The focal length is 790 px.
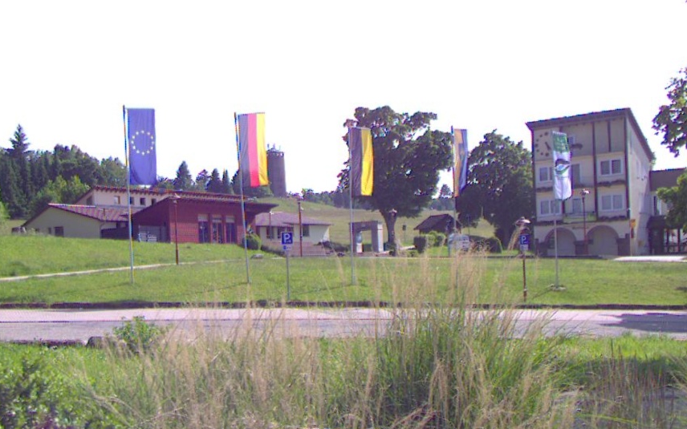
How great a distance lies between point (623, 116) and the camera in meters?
76.1

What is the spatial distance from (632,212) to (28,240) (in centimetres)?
5639

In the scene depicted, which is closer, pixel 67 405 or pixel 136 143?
pixel 67 405

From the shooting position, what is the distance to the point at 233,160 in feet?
111

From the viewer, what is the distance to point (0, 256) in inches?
1468

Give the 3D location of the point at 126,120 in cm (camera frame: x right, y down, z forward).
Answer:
(-896, -375, 3185)

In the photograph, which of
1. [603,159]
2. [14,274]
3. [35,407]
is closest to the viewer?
[35,407]

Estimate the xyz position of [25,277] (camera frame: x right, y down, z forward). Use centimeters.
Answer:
(-1265, 235, 2980)

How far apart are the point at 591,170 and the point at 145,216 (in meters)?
41.2

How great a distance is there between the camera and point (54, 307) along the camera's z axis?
80.6ft

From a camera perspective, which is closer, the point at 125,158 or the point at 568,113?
the point at 125,158

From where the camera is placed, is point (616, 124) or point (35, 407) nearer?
point (35, 407)

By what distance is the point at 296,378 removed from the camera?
282cm

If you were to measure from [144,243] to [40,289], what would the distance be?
25795 mm

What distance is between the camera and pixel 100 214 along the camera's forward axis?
7313 centimetres

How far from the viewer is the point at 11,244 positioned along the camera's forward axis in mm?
40236

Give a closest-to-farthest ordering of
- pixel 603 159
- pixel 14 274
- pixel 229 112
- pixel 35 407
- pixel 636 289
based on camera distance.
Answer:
1. pixel 35 407
2. pixel 14 274
3. pixel 229 112
4. pixel 636 289
5. pixel 603 159

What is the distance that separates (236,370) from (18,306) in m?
23.9

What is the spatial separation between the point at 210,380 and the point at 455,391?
3.02ft

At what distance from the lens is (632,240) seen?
7740 cm

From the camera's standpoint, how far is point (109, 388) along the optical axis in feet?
25.4

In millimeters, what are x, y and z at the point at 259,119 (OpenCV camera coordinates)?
(-3665, -3895, 33780)

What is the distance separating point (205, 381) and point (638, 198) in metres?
83.8
